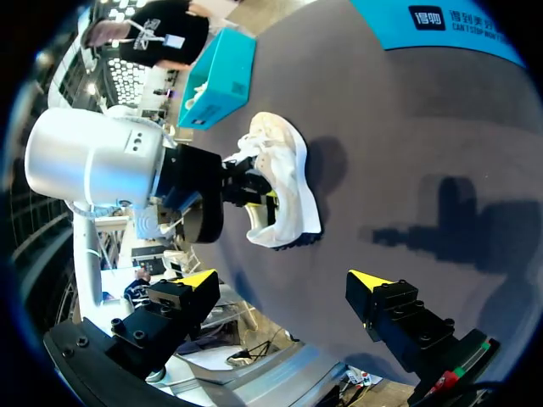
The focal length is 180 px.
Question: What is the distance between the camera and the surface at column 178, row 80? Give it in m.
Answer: 5.017 metres

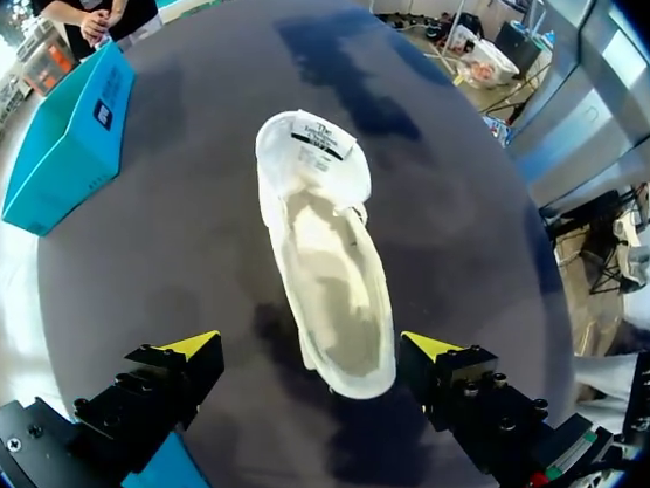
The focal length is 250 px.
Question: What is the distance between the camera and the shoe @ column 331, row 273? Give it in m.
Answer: 0.252 metres

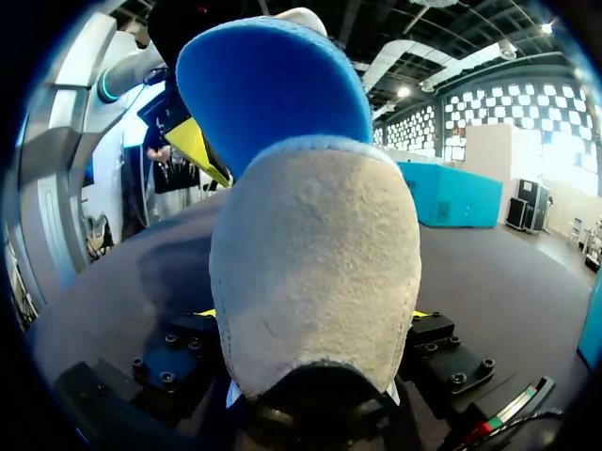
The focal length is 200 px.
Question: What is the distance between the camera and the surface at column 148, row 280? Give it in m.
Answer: 0.169 metres

